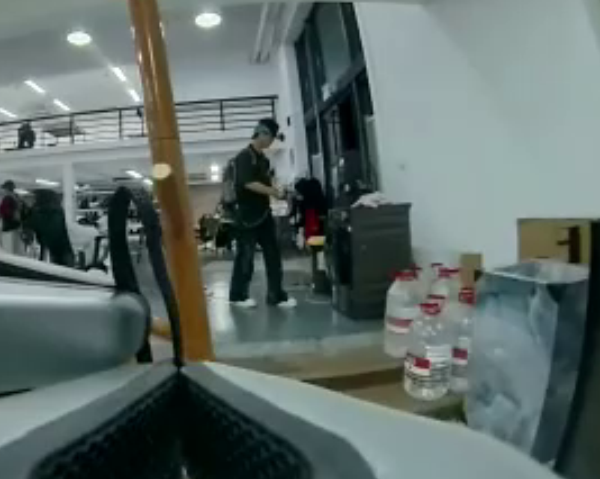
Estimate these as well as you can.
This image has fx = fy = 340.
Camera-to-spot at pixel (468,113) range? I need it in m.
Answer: 2.24
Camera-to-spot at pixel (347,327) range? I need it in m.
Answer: 2.54
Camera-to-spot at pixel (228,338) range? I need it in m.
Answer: 2.27
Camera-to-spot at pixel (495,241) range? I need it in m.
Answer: 2.18
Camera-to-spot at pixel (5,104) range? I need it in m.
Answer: 3.96
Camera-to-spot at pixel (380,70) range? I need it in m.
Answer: 3.20
